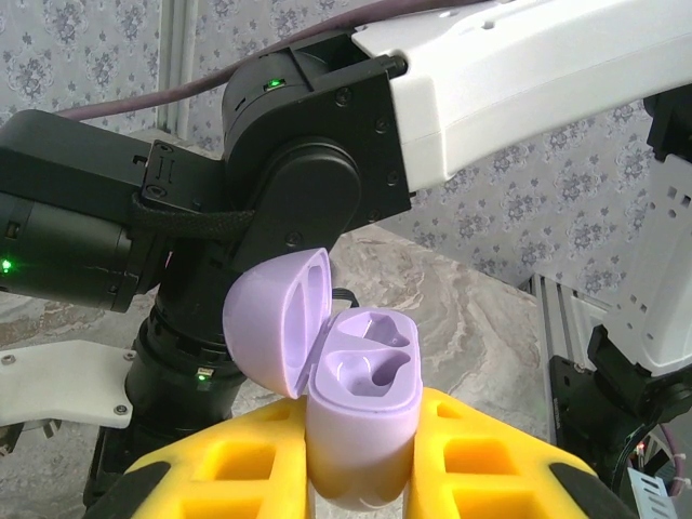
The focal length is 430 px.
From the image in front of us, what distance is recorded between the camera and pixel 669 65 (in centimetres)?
17.7

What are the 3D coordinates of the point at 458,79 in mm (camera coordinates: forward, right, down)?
(154, 39, -66)

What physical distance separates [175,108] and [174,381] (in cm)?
73.1

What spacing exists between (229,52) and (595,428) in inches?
30.19

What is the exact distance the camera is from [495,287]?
66.1cm

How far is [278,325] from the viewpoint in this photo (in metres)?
0.077

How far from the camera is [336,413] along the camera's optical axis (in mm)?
68

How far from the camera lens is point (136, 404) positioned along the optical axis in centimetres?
20.7

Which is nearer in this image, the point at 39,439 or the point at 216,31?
the point at 39,439

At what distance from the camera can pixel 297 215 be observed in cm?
15.0

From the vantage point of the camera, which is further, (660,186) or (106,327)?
(106,327)

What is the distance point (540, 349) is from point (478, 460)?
1.804 ft

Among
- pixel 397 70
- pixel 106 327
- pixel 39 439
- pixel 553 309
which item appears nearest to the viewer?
pixel 397 70

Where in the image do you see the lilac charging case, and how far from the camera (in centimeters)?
(364,427), 6.7 centimeters

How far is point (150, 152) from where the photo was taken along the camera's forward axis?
0.580ft

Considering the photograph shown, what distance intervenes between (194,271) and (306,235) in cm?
5.6

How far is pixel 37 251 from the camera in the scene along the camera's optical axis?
15.1 centimetres

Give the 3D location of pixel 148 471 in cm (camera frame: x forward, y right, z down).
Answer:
(6.2, -3.0, 3.1)
